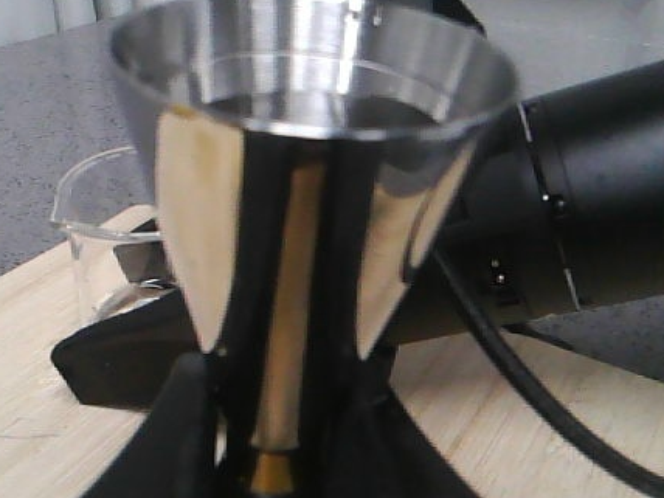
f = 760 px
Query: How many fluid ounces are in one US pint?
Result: There are 16 US fluid ounces in one US pint.
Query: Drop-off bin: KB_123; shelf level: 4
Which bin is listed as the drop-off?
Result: The drop-off bin is KB_123.
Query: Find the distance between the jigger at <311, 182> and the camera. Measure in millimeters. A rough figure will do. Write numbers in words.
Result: sixty-nine millimetres
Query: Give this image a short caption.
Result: Shiny metal cup up close
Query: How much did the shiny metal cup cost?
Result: Can't tell from the photo.
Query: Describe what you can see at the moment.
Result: A shiny metal cup is close to the camera, with a clear glass beaker and black robot parts behind it on a light wooden board.
